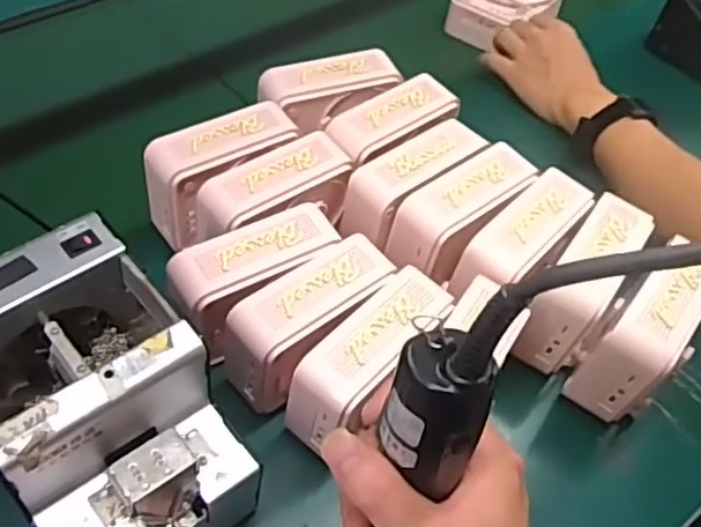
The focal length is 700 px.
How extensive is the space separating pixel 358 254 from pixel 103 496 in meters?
0.235

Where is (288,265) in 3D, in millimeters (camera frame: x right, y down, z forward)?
(-46, 2, 491)

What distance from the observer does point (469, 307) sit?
1.589 ft

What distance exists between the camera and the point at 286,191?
0.543m

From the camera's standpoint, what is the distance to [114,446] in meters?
0.395

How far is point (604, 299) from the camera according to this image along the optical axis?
20.04 inches

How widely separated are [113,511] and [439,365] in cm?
22.9

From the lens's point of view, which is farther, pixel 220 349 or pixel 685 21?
pixel 685 21

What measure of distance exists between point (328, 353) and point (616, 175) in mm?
391

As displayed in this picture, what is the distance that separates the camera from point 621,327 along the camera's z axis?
493 millimetres

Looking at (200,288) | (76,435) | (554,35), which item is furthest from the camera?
(554,35)

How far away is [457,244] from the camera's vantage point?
53.2 cm

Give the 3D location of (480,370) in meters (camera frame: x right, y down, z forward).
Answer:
(0.046, 0.039, 0.257)

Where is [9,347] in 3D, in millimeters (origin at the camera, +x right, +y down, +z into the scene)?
(-205, 50, 401)

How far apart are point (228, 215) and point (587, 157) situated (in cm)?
38.6

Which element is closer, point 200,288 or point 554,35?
point 200,288

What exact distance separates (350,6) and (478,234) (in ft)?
1.576

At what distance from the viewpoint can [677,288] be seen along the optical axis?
1.705ft

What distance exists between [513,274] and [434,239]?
0.206 feet

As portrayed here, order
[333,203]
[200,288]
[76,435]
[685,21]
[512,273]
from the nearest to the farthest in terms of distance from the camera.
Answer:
[76,435] → [200,288] → [512,273] → [333,203] → [685,21]

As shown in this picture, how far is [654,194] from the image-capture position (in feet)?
2.233

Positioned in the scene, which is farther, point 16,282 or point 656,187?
point 656,187

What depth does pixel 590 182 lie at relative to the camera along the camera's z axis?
0.729 m
